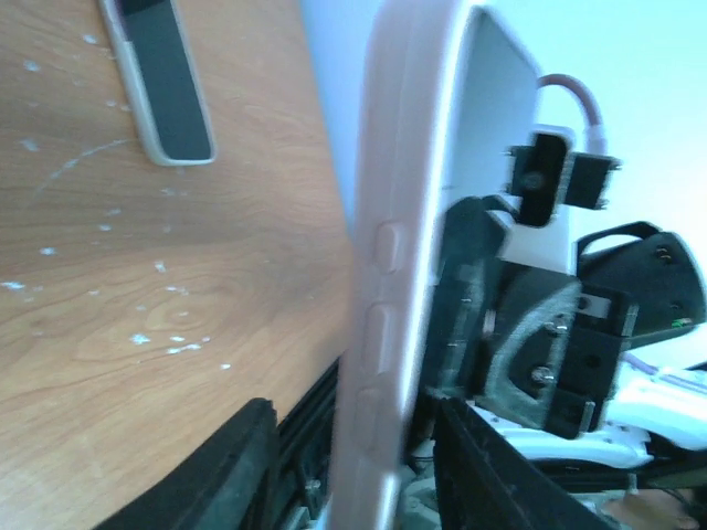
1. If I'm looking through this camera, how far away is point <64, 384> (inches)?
Approximately 8.5 in.
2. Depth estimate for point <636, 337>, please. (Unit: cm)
Approximately 24.8 cm.
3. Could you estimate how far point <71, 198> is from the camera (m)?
Approximately 0.239 m.
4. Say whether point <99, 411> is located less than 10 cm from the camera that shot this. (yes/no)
No.
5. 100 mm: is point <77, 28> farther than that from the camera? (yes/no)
Yes.
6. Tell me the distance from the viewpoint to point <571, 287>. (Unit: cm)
Approximately 17.1 cm.
